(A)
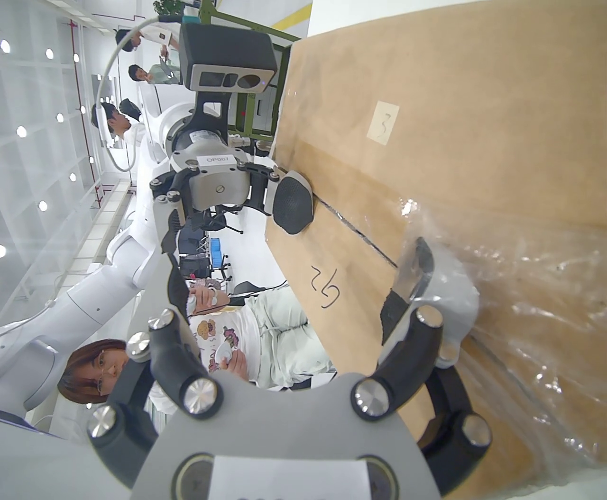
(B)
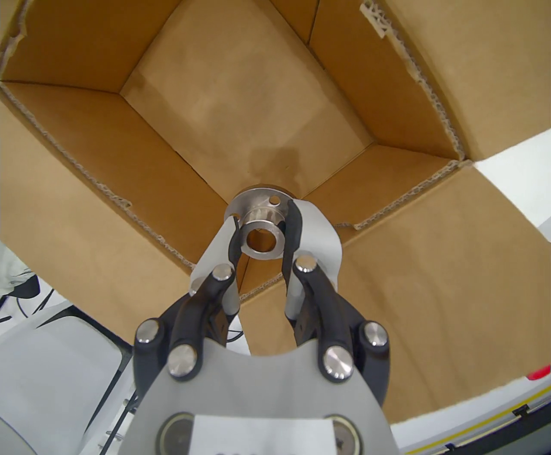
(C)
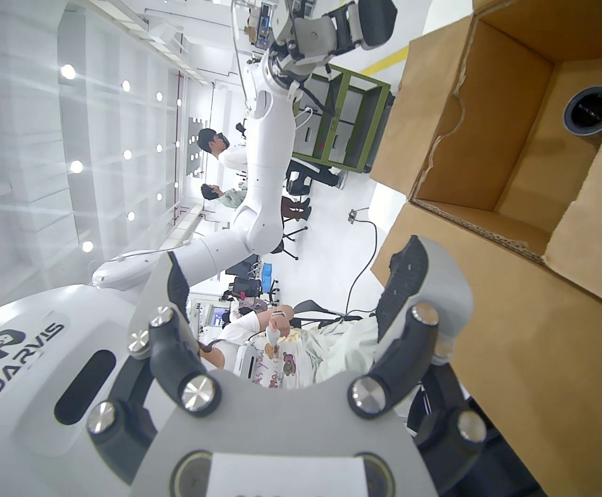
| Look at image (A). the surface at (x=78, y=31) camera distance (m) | 4.5 |
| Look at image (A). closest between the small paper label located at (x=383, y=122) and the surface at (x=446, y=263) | surface at (x=446, y=263) |
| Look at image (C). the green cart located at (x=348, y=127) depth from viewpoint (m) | 1.8 |
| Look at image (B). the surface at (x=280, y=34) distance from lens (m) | 0.2 |
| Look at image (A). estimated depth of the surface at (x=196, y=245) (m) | 4.7 |
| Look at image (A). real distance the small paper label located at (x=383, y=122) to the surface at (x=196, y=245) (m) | 5.0 |
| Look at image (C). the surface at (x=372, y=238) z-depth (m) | 1.7 |
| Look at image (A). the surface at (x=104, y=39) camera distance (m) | 4.7 |
